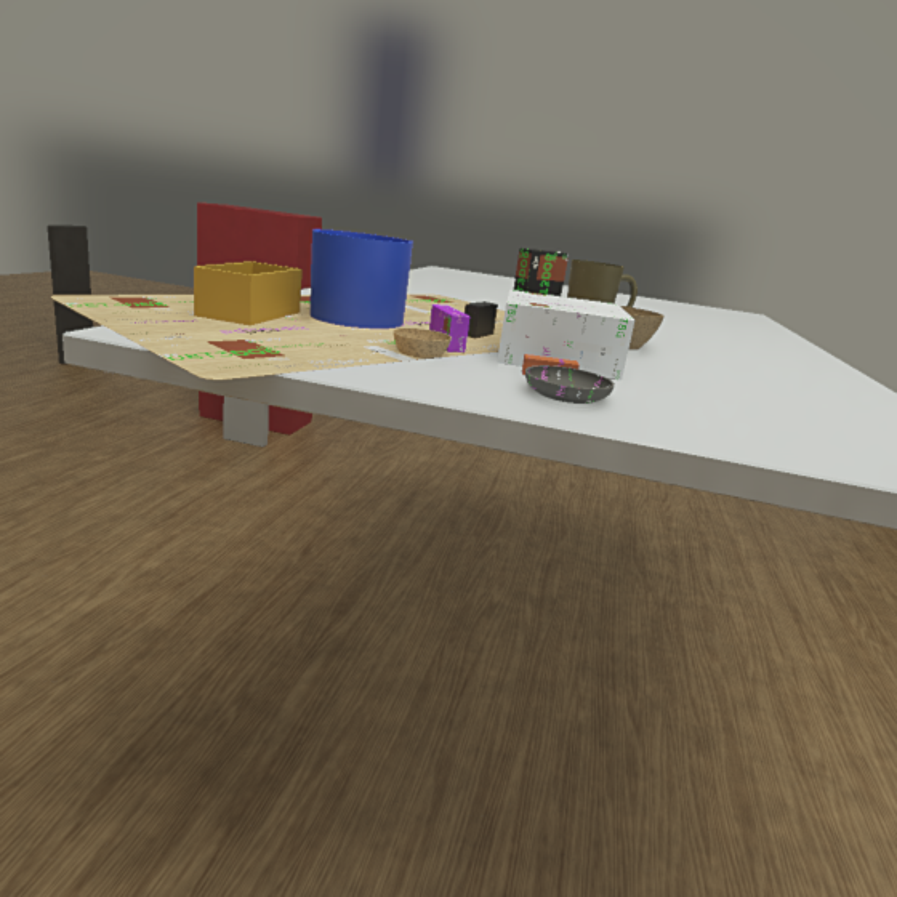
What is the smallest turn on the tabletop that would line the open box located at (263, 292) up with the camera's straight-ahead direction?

11°

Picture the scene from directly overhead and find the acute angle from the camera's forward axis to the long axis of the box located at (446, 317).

22°

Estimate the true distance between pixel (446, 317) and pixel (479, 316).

4 inches

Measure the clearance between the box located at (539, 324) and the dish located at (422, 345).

2 inches

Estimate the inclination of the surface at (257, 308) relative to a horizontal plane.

90°

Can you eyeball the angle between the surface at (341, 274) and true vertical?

1°

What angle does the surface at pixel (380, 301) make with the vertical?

2°

